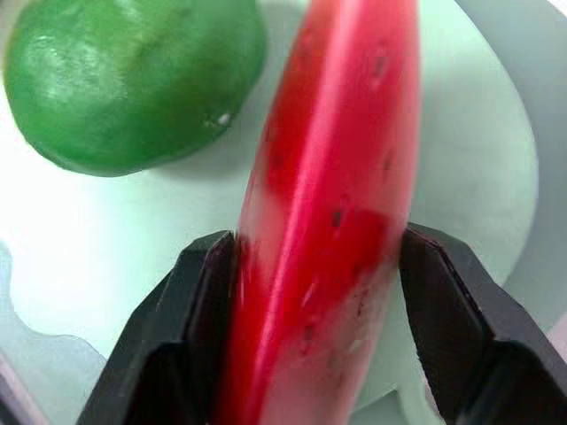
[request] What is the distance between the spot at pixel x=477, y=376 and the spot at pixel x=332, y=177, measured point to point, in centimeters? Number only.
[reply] 4.4
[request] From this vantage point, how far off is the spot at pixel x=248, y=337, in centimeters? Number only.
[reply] 6.7
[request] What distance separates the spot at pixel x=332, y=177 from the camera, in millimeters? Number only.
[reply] 67
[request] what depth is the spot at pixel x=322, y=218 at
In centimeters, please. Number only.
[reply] 6.6
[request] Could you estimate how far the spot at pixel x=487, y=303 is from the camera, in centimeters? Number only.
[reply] 6.2
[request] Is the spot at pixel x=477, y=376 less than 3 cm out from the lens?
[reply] no
